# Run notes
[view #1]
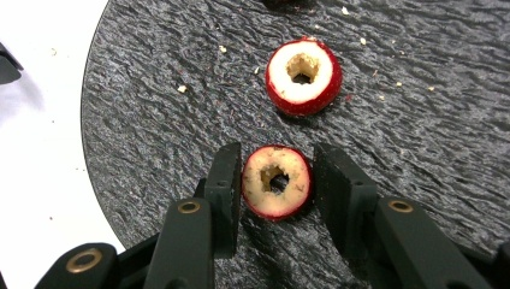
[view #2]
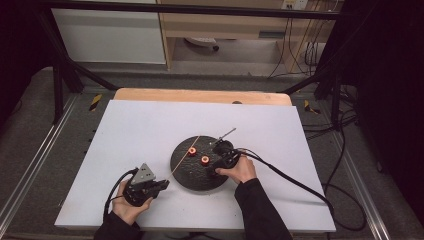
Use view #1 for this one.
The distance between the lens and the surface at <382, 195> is 10.2 centimetres.
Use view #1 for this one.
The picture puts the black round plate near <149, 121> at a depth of 13.5 centimetres.
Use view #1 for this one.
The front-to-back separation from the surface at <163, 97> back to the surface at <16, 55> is 5.4 centimetres.
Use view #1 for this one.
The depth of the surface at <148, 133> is 13.4 centimetres.
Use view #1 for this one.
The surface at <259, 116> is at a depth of 12.4 centimetres.
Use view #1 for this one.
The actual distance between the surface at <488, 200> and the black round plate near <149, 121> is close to 14.4 centimetres.
